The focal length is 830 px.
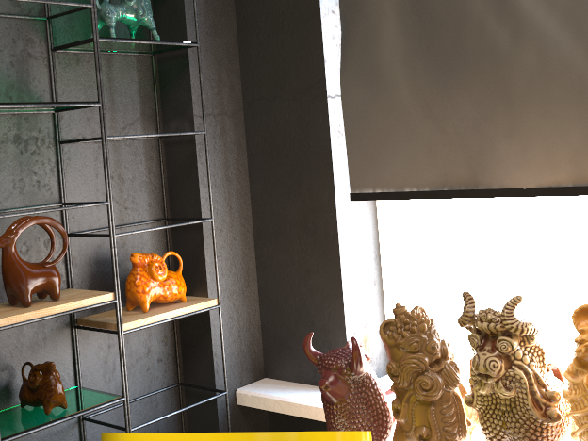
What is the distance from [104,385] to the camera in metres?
3.13

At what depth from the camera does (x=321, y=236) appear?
3.30 meters

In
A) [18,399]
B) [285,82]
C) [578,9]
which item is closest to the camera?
[578,9]

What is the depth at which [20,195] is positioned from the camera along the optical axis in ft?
9.32

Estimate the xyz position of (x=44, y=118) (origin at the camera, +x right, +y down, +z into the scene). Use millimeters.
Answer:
(-892, -365, 2917)

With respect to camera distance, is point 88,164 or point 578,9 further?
point 88,164

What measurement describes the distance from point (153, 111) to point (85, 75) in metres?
0.36

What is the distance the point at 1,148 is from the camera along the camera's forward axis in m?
2.78

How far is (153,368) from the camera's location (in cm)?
332

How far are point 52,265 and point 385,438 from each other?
119cm

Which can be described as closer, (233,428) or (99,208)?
(99,208)

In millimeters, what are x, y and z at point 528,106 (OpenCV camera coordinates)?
(742, -363, 2688)

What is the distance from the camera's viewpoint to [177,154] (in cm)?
333

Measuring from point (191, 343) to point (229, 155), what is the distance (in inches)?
30.6

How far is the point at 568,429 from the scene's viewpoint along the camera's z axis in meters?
2.35

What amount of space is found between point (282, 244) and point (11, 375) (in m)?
1.18

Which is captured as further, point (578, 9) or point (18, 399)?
point (18, 399)

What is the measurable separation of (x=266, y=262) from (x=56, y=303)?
3.42 ft

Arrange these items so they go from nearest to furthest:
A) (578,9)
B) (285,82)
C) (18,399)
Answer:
(578,9), (18,399), (285,82)

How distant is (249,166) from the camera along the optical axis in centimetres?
349

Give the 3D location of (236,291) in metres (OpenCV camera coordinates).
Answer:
(-0.24, 0.29, 3.44)

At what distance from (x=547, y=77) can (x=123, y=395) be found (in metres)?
1.74

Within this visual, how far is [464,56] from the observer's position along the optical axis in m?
2.80
